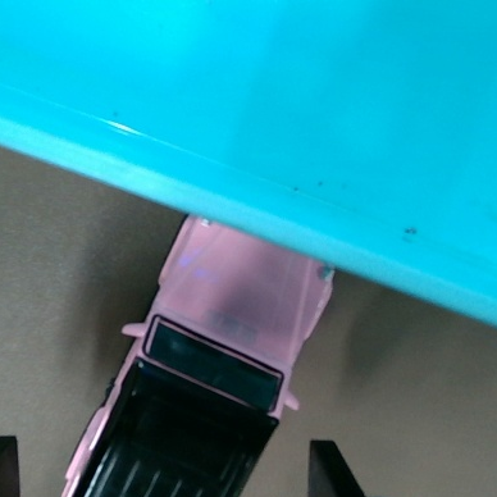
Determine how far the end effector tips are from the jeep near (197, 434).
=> roughly 3.4 centimeters
